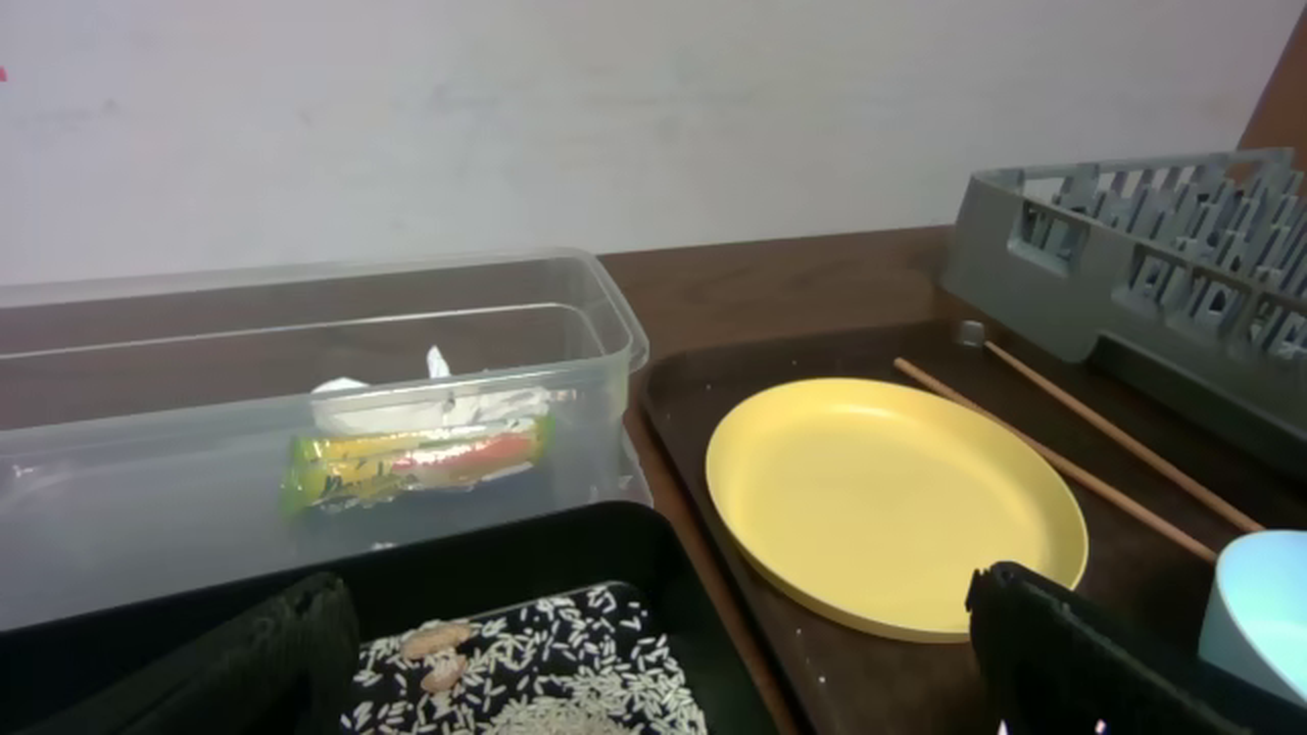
How long is the crinkly green-and-orange wrapper near <352, 470>, as best you can tell?
A: 97 mm
B: 27 mm
C: 182 mm
D: 51 mm
A
In this picture, how far from the camera is the crinkly green-and-orange wrapper near <352, 470>?
A: 41 mm
B: 139 mm
C: 75 mm
D: 257 mm
D
